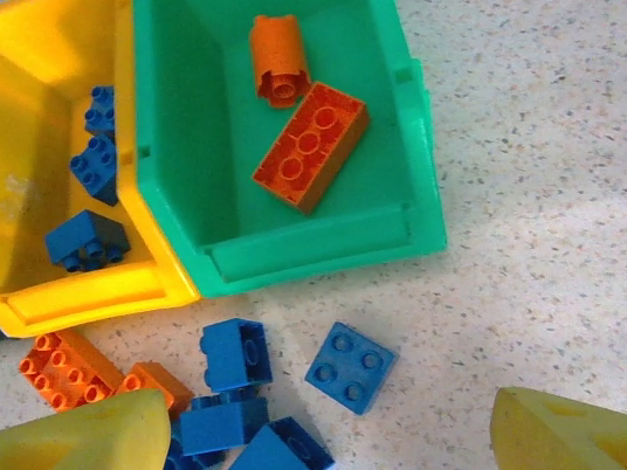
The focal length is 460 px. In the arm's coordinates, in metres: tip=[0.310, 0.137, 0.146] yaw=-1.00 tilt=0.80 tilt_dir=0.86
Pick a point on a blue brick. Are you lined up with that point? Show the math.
Blue brick: at (350, 367)
Going straight down, the gripper lands at: (410, 396)
Error right in the picture ~ -0.024 m
Error up in the picture ~ 0.013 m
Picture right, in the arm's axes = (cos(yaw), sin(yaw)) = (cos(-1.00), sin(-1.00)) = (0.540, -0.841)
Picture up, in the arm's axes = (-sin(yaw), cos(yaw)) = (0.841, 0.540)
Move = error right * picture right + error up * picture up = -0.024 * (0.540, -0.841) + 0.013 * (0.841, 0.540) = (-0.002, 0.027) m
New position = tip + move = (0.310, 0.137) + (-0.002, 0.027) = (0.308, 0.164) m
Distance to move = sqrt((-0.002)**2 + 0.027**2) = 0.027 m
Lined up (within 0.02 m)? 0.027 >= 0.02, so no
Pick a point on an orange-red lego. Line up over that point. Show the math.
Orange-red lego: at (329, 122)
Going straight down, the gripper lands at: (410, 396)
Error right in the picture ~ -0.031 m
Error up in the picture ~ 0.140 m
Picture right, in the arm's axes = (cos(yaw), sin(yaw)) = (cos(-1.00), sin(-1.00)) = (0.540, -0.841)
Picture up, in the arm's axes = (-sin(yaw), cos(yaw)) = (0.841, 0.540)
Move = error right * picture right + error up * picture up = -0.031 * (0.540, -0.841) + 0.140 * (0.841, 0.540) = (0.101, 0.102) m
New position = tip + move = (0.310, 0.137) + (0.101, 0.102) = (0.411, 0.239) m
Distance to move = sqrt(0.101**2 + 0.102**2) = 0.144 m
Lined up before moving (within 0.02 m)? 0.144 >= 0.02, so no
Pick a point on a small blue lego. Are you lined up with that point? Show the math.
Small blue lego: at (90, 241)
Going straight down, the gripper lands at: (410, 396)
Error right in the picture ~ -0.165 m
Error up in the picture ~ 0.082 m
Picture right, in the arm's axes = (cos(yaw), sin(yaw)) = (cos(-1.00), sin(-1.00)) = (0.540, -0.841)
Picture up, in the arm's axes = (-sin(yaw), cos(yaw)) = (0.841, 0.540)
Move = error right * picture right + error up * picture up = -0.165 * (0.540, -0.841) + 0.082 * (0.841, 0.540) = (-0.020, 0.183) m
New position = tip + move = (0.310, 0.137) + (-0.020, 0.183) = (0.290, 0.320) m
Distance to move = sqrt((-0.020)**2 + 0.183**2) = 0.184 m
Lined up (within 0.02 m)? 0.184 >= 0.02, so no
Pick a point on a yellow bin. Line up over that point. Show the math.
Yellow bin: at (28, 57)
Going straight down, the gripper lands at: (410, 396)
Error right in the picture ~ -0.215 m
Error up in the picture ~ 0.200 m
Picture right, in the arm's axes = (cos(yaw), sin(yaw)) = (cos(-1.00), sin(-1.00)) = (0.540, -0.841)
Picture up, in the arm's axes = (-sin(yaw), cos(yaw)) = (0.841, 0.540)
Move = error right * picture right + error up * picture up = -0.215 * (0.540, -0.841) + 0.200 * (0.841, 0.540) = (0.052, 0.289) m
New position = tip + move = (0.310, 0.137) + (0.052, 0.289) = (0.362, 0.426) m
Distance to move = sqrt(0.052**2 + 0.289**2) = 0.294 m
Lined up before moving (within 0.02 m)? 0.294 >= 0.02, so no
